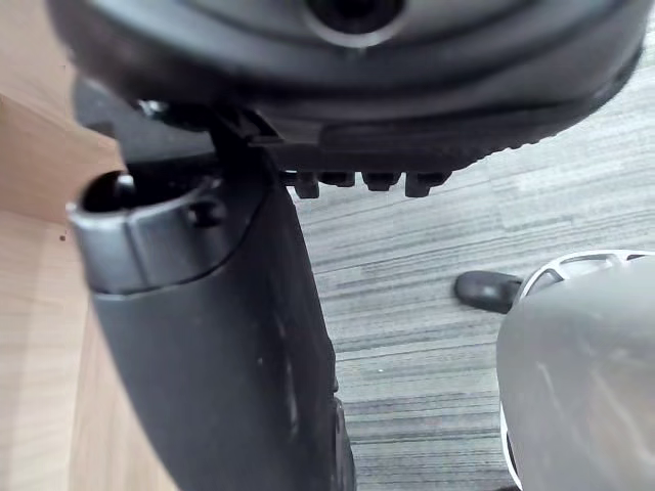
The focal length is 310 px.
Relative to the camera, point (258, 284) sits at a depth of 6.2 centimeters.
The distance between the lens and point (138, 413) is 6.4 centimeters.
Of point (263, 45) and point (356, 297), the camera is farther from point (356, 297).
